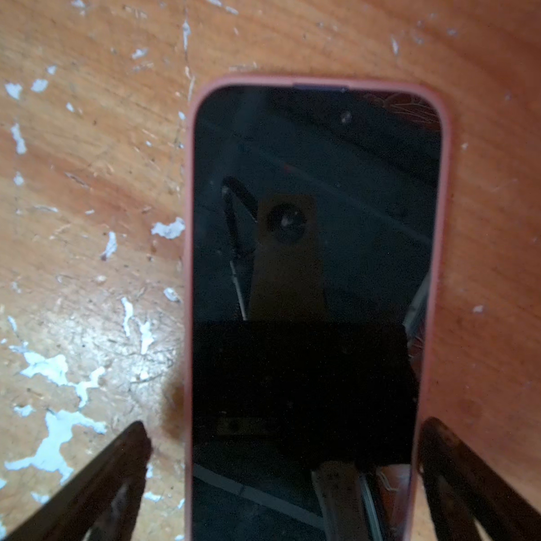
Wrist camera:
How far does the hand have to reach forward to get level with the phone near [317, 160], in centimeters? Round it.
3 centimeters.
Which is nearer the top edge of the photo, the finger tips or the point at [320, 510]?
The finger tips.
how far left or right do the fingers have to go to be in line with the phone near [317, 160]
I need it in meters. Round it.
Right 0.01 meters.
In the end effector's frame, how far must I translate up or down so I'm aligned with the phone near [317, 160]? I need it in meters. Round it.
Up 0.07 meters.
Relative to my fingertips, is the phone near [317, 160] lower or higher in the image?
Higher.
